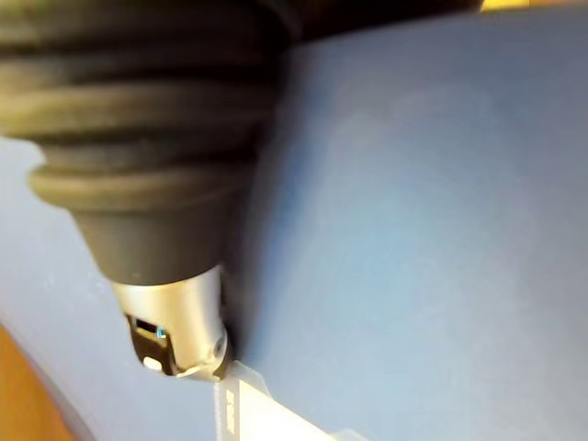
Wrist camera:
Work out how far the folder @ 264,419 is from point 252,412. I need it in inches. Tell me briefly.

Roughly 0.2 inches.

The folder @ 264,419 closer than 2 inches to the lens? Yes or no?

no

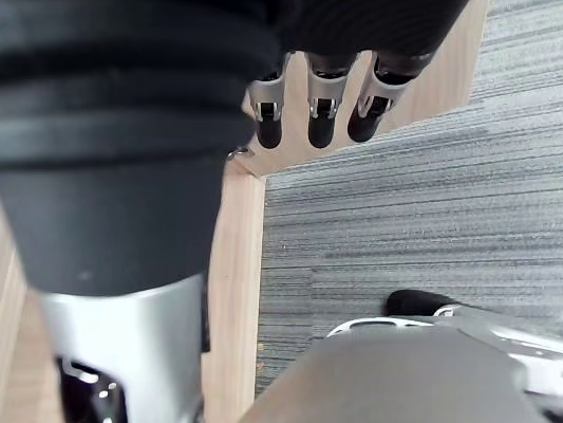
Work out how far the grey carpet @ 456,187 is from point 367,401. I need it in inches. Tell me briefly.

Roughly 23.9 inches.

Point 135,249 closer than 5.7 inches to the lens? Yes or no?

yes

